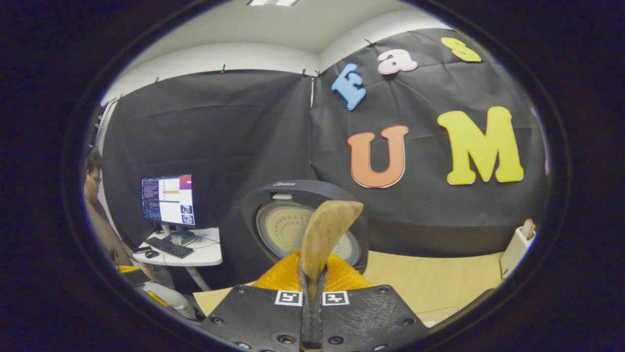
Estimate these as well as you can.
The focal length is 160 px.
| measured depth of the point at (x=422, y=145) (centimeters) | 52.1 |
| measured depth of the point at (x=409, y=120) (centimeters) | 55.2 |
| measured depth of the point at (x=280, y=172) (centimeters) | 107.7 |
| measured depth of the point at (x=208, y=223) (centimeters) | 96.5 |
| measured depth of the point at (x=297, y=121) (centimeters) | 106.8 |
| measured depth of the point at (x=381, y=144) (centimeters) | 69.8 |
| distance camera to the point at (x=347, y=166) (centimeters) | 88.7 |
